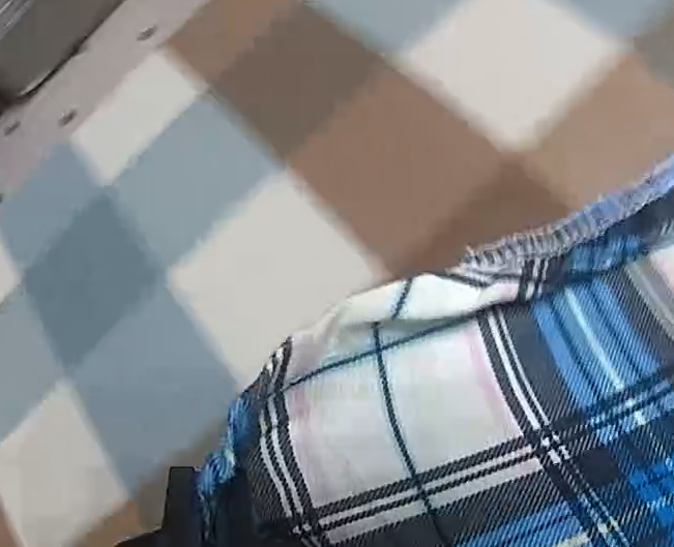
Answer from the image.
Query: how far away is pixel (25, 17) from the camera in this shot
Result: About 80.2 cm
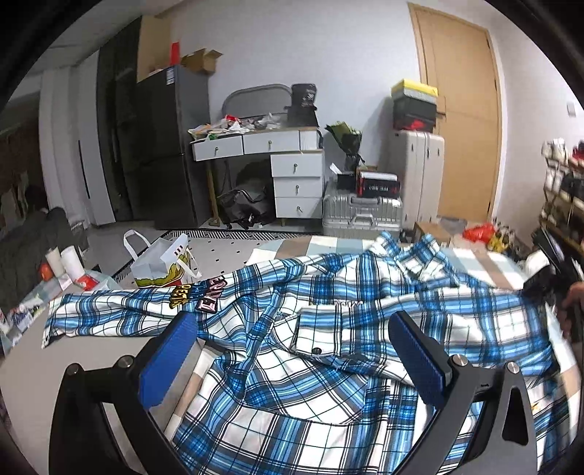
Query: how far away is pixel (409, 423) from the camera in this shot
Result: About 15.6 cm
